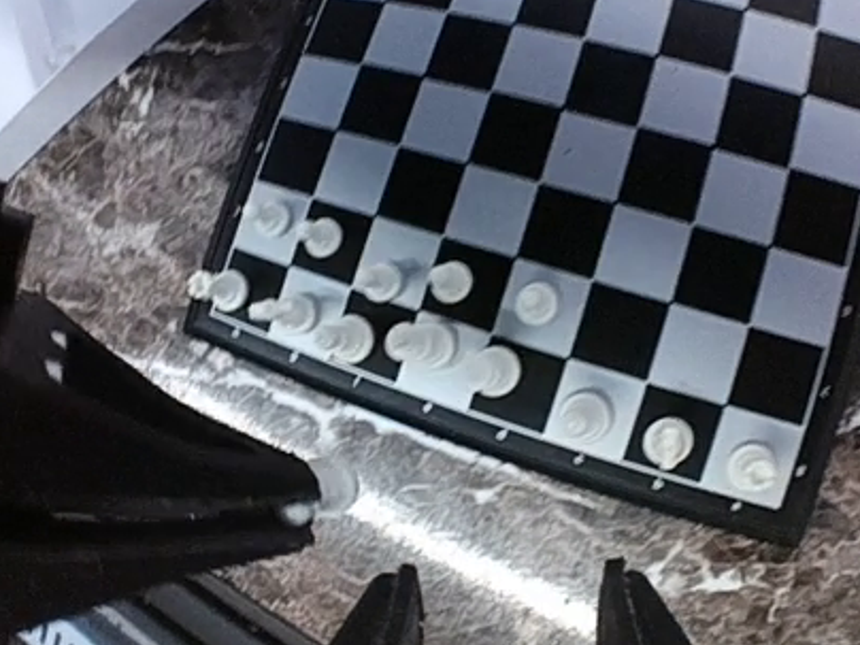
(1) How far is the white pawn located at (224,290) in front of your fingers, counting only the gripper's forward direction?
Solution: Approx. 201 mm.
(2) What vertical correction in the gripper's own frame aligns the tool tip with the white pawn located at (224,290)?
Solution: Down 66 mm.
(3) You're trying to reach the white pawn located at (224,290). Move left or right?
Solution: Left.
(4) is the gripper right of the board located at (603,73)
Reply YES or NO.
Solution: NO.
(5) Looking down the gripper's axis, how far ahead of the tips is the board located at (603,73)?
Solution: Approx. 232 mm.
